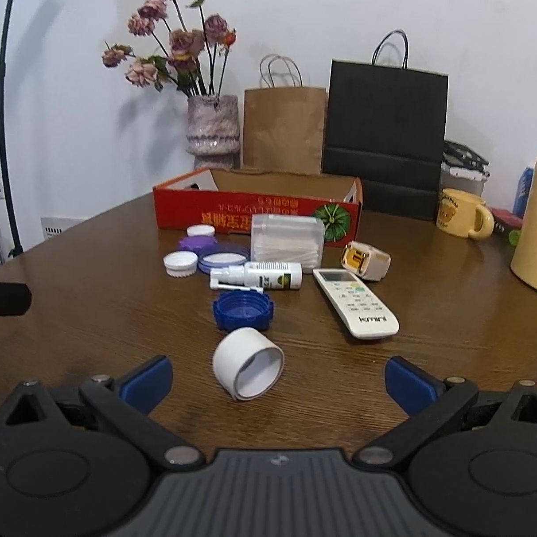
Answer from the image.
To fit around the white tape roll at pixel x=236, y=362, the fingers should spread 4.4 centimeters.
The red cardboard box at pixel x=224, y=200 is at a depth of 48.1 centimeters.
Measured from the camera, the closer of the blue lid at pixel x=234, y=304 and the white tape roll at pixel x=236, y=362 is the white tape roll.
